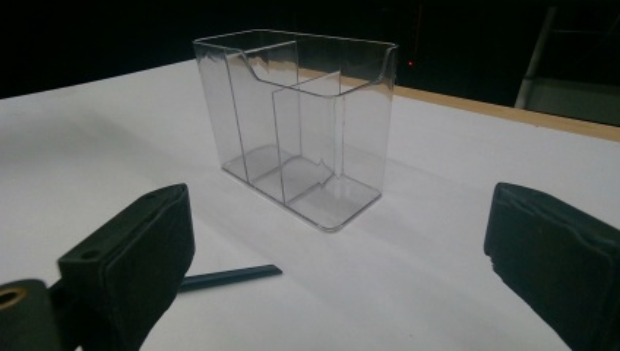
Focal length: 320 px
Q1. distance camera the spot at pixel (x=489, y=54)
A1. approx. 1.446 m

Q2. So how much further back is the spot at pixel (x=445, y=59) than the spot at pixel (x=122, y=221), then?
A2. approx. 1.614 m

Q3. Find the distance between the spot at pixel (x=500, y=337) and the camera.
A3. approx. 0.139 m

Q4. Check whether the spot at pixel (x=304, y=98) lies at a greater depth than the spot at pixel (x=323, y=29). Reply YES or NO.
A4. NO

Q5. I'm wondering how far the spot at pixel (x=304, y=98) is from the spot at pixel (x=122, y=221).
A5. approx. 0.114 m

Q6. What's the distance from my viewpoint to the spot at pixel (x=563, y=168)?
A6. approx. 0.251 m

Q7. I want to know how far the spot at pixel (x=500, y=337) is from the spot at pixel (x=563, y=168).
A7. approx. 0.181 m

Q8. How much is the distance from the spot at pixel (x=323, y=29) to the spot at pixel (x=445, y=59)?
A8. approx. 0.664 m

